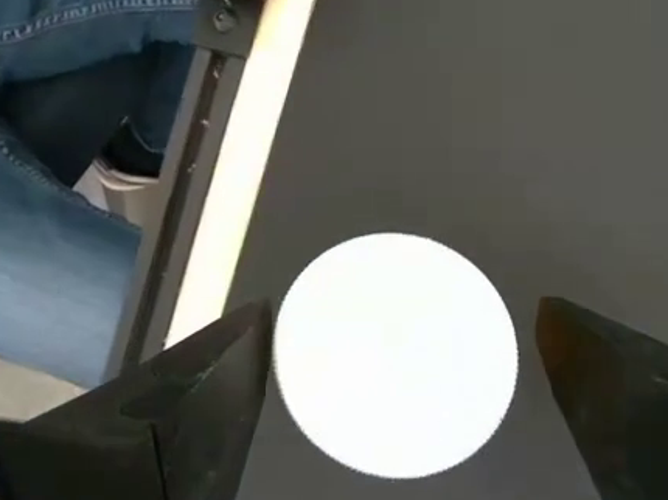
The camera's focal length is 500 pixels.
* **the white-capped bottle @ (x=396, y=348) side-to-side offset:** left: 3 millimeters
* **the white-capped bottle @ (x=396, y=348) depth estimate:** 94 millimeters
